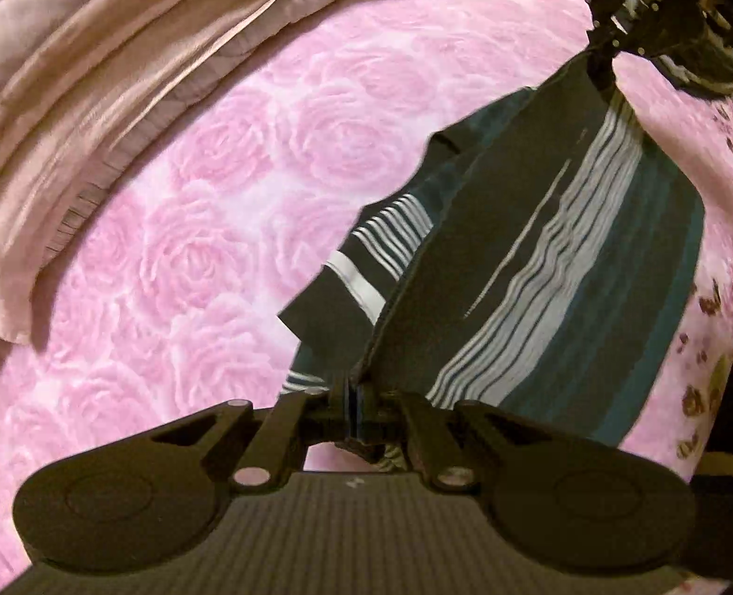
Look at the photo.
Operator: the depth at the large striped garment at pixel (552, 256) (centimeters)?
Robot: ~30.0 cm
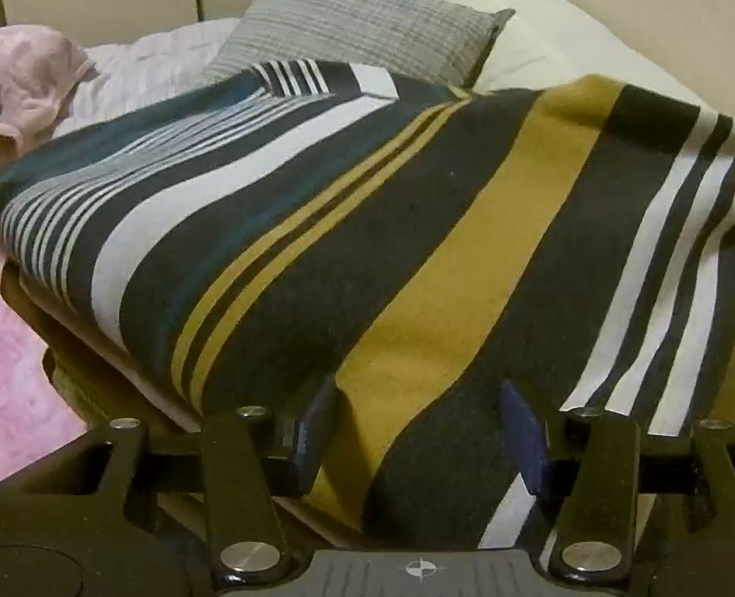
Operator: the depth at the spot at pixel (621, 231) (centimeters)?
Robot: ~17.6 cm
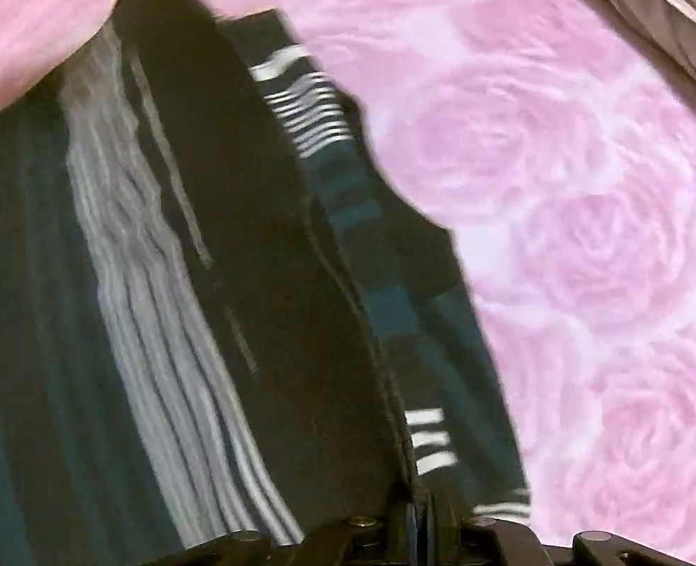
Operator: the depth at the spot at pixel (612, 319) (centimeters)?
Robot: ~30.5 cm
